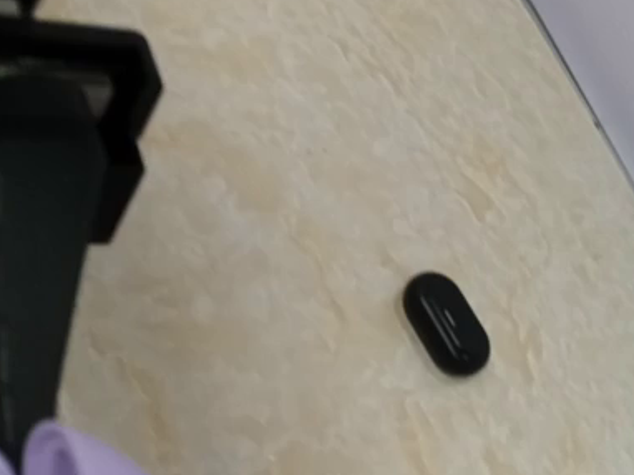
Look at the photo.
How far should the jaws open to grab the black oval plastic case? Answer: 35 millimeters or so.
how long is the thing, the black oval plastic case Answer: Roughly 66 millimeters at its longest.
